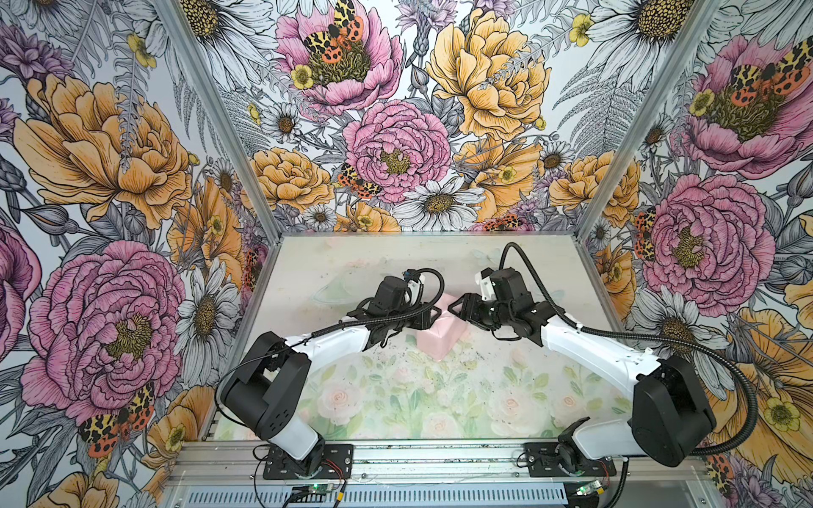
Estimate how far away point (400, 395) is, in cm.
85.3
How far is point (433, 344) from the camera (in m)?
0.83
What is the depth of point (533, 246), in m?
1.23
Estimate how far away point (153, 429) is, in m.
0.69
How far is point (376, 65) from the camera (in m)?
0.85
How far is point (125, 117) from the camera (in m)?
0.63
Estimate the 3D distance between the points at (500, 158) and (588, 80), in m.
0.30
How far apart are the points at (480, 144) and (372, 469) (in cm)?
94.3
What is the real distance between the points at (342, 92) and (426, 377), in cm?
82.3
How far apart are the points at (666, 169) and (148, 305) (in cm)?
130.9
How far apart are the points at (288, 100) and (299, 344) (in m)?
0.73
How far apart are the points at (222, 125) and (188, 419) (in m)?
0.79
